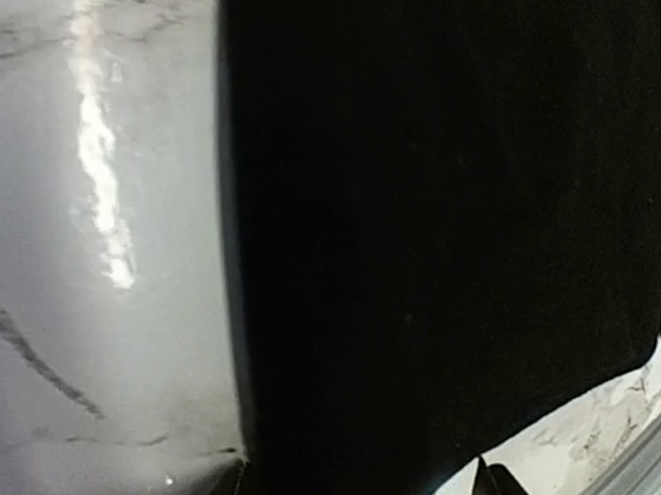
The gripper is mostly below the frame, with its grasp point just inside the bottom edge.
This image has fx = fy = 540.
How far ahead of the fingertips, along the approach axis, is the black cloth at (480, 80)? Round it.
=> Still 5 centimetres.
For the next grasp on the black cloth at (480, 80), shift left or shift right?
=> right
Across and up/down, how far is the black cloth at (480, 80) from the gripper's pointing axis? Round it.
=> Move the gripper 2 centimetres to the right and 7 centimetres up.
